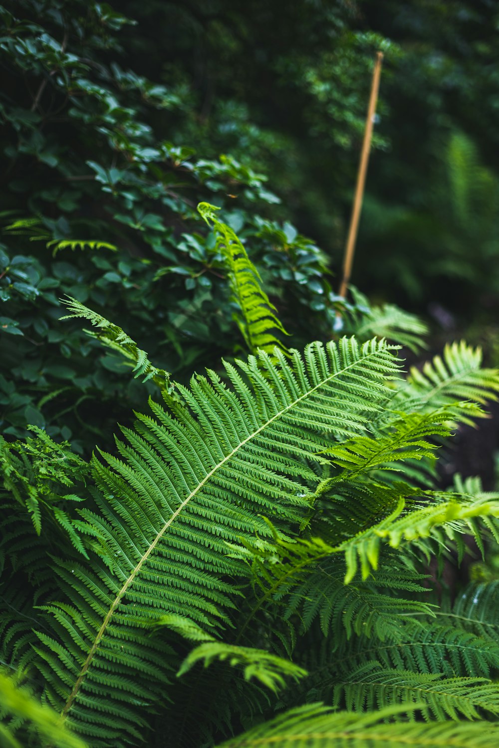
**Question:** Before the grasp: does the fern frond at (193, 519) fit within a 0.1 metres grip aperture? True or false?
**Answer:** false

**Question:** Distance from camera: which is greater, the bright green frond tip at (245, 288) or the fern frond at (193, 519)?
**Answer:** The bright green frond tip is the more distant one.

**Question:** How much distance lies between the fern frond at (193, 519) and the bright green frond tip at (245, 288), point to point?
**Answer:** Around 0.447 metres, point to point.

